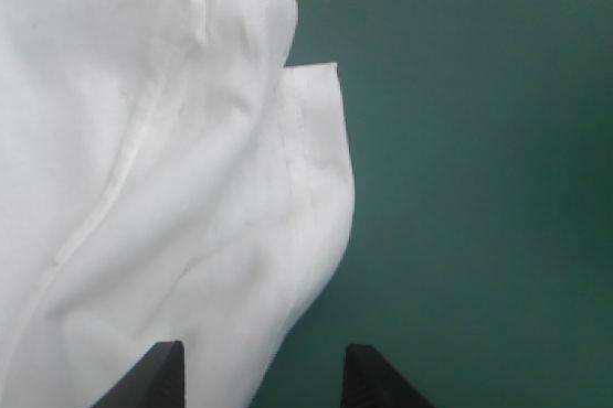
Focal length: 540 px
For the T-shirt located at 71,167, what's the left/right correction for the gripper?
left 2.5 in
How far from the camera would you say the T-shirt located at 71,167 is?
about 7.0 in
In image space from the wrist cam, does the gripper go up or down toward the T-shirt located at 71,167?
up
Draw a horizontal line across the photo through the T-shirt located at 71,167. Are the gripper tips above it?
no
